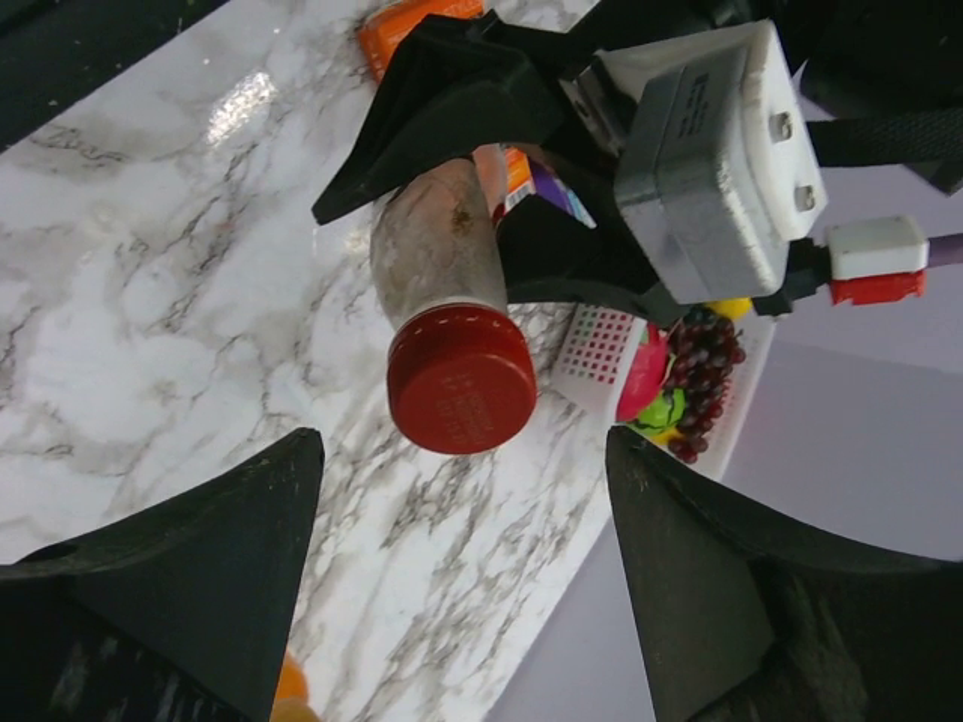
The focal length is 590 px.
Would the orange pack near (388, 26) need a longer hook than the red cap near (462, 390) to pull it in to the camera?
Yes.

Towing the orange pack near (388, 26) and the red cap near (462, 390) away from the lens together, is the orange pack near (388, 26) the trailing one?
No.

